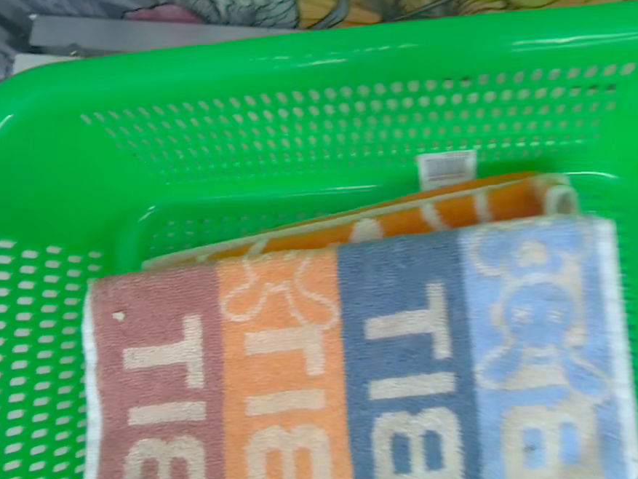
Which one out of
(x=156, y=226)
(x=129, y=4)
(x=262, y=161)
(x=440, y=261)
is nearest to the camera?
(x=440, y=261)

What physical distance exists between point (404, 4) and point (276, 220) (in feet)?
0.467

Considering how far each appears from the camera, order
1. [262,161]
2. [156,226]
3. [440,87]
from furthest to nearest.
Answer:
[156,226], [262,161], [440,87]

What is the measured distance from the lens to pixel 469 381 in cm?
21.7

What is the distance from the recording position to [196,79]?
0.215m

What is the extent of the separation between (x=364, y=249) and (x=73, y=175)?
0.152 meters

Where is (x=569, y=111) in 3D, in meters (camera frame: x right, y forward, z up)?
(0.115, 0.209, 0.055)

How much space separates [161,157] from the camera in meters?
0.274

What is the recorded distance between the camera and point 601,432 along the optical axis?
0.193 meters

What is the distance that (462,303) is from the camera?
8.65 inches

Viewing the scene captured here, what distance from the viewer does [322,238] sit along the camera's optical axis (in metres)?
0.259

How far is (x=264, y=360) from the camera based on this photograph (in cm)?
24.8

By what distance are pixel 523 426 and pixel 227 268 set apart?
0.158 metres

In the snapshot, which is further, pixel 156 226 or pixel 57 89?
pixel 156 226

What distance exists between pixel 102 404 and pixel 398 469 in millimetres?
148

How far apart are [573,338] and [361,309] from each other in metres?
0.097

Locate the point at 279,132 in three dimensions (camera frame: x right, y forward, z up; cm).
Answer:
(-1.8, 24.7, 4.9)

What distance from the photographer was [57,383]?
277 millimetres

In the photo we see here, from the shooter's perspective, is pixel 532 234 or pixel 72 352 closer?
pixel 532 234

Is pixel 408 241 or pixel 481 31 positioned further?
pixel 408 241

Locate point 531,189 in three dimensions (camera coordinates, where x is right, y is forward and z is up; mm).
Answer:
(106, 231, 24)

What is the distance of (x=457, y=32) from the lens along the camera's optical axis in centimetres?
18.5

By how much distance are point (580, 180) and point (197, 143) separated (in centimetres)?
20.2
